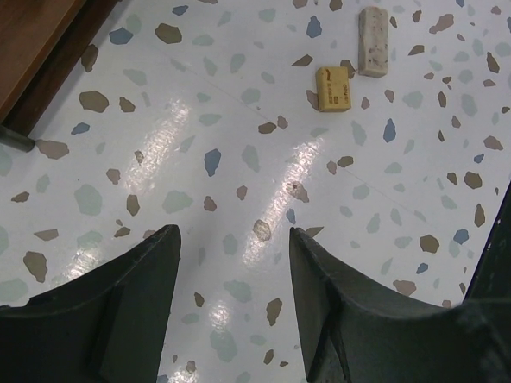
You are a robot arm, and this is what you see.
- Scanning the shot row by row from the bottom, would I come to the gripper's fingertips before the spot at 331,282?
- No.
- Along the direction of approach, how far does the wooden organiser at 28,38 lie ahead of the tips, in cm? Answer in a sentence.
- The fingertips would draw even with the wooden organiser at 28,38 after a forward move of 9.4 cm.
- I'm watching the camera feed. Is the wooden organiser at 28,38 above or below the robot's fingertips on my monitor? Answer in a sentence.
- The wooden organiser at 28,38 appears above the robot's fingertips in the photo.
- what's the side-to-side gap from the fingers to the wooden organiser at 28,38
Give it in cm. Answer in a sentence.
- The lateral move that lines the hand up with the wooden organiser at 28,38 is 11.0 cm left.
